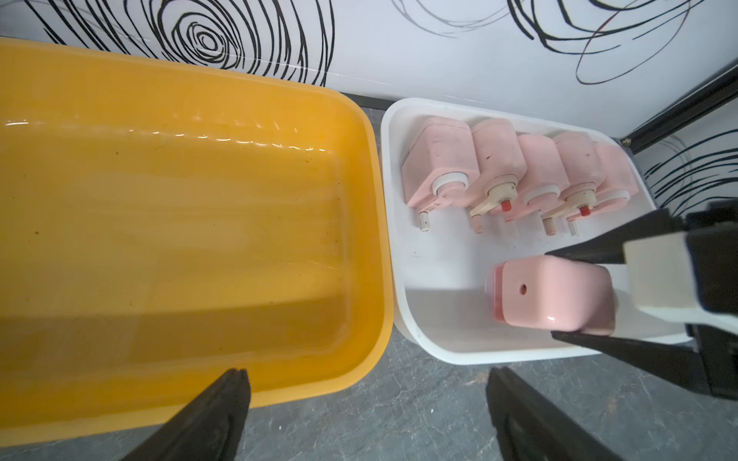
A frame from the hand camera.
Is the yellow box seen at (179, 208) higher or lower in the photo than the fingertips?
Higher
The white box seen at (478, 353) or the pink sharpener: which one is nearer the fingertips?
The white box
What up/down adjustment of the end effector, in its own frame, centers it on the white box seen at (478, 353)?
Down 3.1 in
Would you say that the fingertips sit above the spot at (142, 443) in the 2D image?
Yes
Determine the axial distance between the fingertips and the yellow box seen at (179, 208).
Roughly 6.6 in
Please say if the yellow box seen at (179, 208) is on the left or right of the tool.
Left
